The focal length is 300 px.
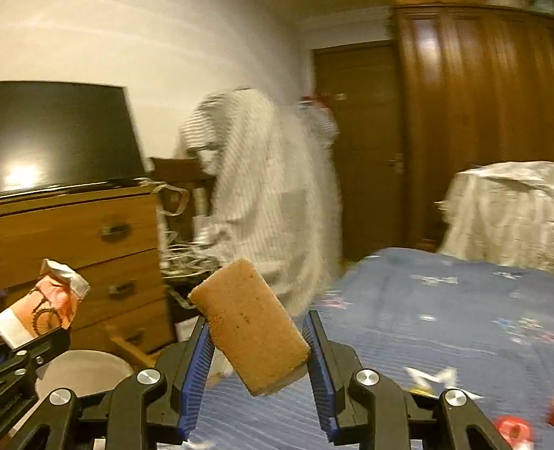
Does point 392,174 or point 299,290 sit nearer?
point 299,290

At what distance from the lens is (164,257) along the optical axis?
1.16m

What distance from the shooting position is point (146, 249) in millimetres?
913

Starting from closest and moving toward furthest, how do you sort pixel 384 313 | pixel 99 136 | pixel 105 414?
pixel 105 414, pixel 384 313, pixel 99 136

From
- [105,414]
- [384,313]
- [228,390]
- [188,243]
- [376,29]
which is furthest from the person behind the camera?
[376,29]

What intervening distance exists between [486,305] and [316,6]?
2.82 metres

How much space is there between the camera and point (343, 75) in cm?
255.7

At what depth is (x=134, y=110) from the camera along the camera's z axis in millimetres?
1251

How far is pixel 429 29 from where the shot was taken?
1.67 meters

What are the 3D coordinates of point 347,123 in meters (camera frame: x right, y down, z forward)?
(0.642, -0.925, 2.613)

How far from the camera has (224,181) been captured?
4.737 feet

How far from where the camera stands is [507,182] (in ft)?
3.96

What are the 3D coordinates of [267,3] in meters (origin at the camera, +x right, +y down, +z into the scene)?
(-0.050, -1.911, 2.108)

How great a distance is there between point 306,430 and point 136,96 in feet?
4.78

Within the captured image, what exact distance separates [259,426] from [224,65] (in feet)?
6.41

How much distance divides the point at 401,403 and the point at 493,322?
30.39 inches

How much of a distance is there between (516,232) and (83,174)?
6.334 feet

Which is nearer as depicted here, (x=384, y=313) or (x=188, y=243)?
(x=384, y=313)

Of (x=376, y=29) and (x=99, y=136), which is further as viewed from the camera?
(x=376, y=29)

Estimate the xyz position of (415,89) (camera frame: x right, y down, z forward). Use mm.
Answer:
(975, -959, 1826)

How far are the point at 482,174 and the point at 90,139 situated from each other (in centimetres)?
176.0

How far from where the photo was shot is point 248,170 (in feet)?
4.70

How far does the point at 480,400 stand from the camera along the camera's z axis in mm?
352
